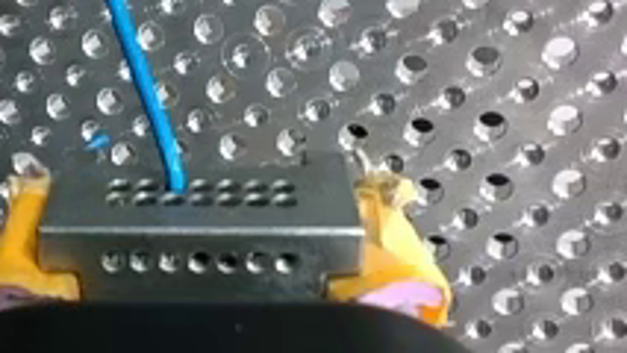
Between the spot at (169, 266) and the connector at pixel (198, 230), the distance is 0.7 cm.
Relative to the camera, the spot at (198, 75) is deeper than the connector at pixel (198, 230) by 16.6 cm.
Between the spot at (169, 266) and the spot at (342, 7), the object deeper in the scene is the spot at (342, 7).
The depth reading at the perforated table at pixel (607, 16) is 25.2 cm.
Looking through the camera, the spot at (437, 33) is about 26.3 cm away.
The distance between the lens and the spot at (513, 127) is 26.9 cm.
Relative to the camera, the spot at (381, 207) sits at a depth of 13.1 cm.
